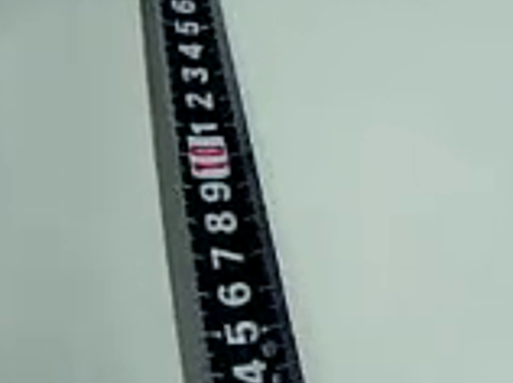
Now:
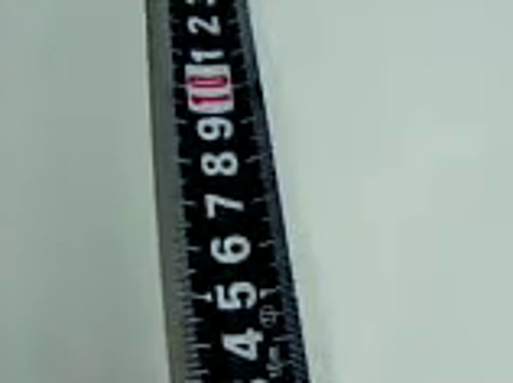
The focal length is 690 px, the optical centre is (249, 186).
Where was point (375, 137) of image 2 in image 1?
[331, 100]
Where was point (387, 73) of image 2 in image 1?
[339, 51]
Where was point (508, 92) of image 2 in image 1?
[437, 61]
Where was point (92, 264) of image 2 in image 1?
[110, 206]
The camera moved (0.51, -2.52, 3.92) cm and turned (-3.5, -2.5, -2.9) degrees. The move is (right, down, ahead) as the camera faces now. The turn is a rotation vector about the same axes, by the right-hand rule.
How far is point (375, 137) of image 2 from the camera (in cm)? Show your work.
Same point in image 1: (331, 100)
Lens distortion: small
With the camera's turn undone = (331, 100) rotated by (3.5, 2.5, 2.9) degrees = (368, 61)
Parallax in y = 61 - 137 = -76 px
Pixels from centre = 61 - 186 = -125 px
Depth = (focal length * move down - pixels from centre * move ahead) / parallax = (690 * (-2.52) - (-125) * 3.92) / (-76) = (-1738.8 - (-490)) / (-76) = -1248.8 / (-76) = 16.4 cm
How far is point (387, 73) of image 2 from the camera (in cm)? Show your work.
Same point in image 1: (339, 51)
Lens distortion: small
With the camera's turn undone = (339, 51) rotated by (3.5, 2.5, 2.9) degrees = (379, 11)
Parallax in y = 11 - 73 = -62 px
Pixels from centre = 11 - 186 = -175 px
Depth = (focal length * move down - pixels from centre * move ahead) / parallax = (690 * (-2.52) - (-175) * 3.92) / (-62) = (-1738.8 - (-686)) / (-62) = -1052.8 / (-62) = 17.0 cm
